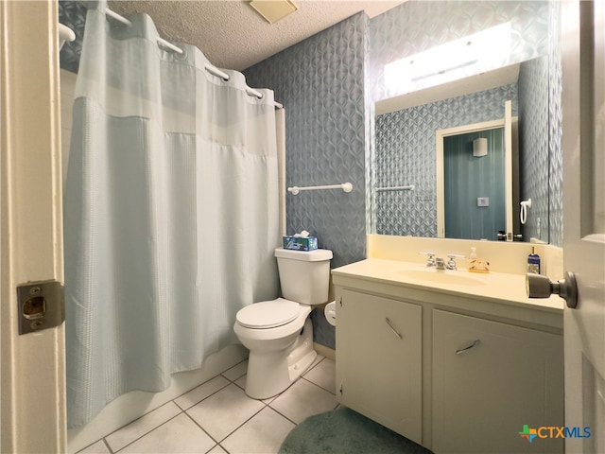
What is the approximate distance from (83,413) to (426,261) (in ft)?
5.86

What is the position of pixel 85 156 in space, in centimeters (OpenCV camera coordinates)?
(-91, -29, 105)

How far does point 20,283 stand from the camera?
0.33 meters

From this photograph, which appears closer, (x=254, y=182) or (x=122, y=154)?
(x=122, y=154)

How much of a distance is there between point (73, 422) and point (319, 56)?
94.6 inches

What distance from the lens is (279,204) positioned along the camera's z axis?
2.01 meters

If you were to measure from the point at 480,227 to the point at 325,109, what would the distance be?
122cm

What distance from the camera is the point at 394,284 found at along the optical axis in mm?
1084

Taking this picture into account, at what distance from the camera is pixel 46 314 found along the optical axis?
1.13 feet

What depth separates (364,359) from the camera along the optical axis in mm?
1188

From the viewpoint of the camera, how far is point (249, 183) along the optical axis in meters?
1.73

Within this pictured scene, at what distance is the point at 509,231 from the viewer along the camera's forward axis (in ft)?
4.11

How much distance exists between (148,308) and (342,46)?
6.37 ft

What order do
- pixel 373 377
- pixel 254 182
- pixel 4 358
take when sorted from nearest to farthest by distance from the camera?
pixel 4 358 < pixel 373 377 < pixel 254 182

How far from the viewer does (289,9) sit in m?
1.51

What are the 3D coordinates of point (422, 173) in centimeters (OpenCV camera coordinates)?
(71, -32, 150)

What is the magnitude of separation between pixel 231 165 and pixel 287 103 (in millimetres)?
748

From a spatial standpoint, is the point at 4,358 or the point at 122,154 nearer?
the point at 4,358

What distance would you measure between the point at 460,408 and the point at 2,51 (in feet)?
4.79

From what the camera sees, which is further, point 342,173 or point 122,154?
point 342,173

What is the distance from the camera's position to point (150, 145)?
1.22 m

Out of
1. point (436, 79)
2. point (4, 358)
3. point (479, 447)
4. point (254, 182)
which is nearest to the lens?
point (4, 358)

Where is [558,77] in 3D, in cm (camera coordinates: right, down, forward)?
(102, -60, 100)
